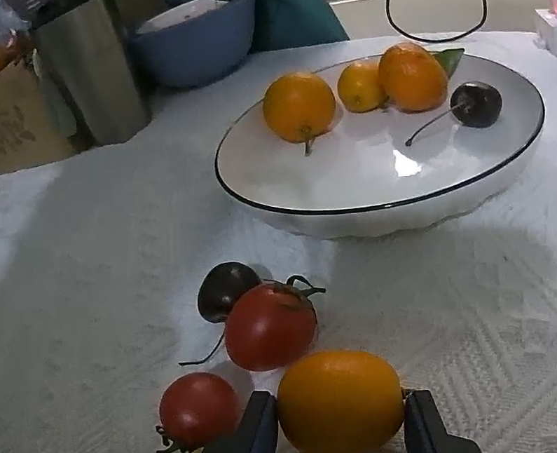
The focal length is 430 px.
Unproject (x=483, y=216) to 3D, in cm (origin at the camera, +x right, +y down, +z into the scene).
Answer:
(8.9, -0.6, 17.4)

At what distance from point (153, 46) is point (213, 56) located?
0.06 metres

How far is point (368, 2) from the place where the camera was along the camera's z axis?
66.75 inches

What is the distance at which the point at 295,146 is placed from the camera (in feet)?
0.87

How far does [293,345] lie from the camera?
143 millimetres

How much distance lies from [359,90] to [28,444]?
0.27m

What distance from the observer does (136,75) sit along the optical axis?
407 mm

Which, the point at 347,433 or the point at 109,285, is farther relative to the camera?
the point at 109,285

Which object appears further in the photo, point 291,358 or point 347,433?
point 291,358

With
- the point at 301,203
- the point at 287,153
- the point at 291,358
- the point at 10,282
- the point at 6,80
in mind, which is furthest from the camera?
the point at 6,80

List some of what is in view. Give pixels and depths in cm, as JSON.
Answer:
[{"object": "blue bowl", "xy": [197, 41], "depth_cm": 40.7}, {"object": "orange", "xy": [339, 404], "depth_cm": 10.6}, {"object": "steel cup", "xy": [89, 62], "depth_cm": 35.5}]

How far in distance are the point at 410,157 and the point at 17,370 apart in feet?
0.83

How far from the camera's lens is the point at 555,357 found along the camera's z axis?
0.11 m

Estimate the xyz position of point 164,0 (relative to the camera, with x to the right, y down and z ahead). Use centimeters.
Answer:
(-16.2, -30.9, 51.6)

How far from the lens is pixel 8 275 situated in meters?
0.30

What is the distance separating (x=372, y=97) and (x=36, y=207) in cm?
32.1

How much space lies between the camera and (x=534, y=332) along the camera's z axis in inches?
4.90

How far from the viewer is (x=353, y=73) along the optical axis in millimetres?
265
